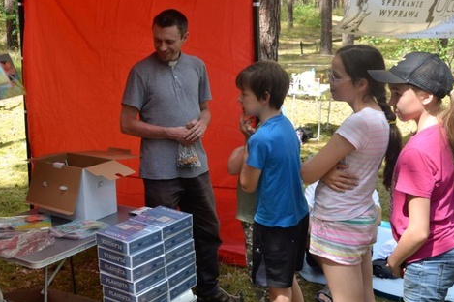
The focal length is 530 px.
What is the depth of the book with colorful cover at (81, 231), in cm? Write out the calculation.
Edge pixels: (51, 228), (104, 228)
Physical size ≈ 27.0 cm
Size in the image = 104 - 51 = 53 px
Depth = focal length · physical size / size in the image = 530 · 27.0 / 53 = 270.0 cm
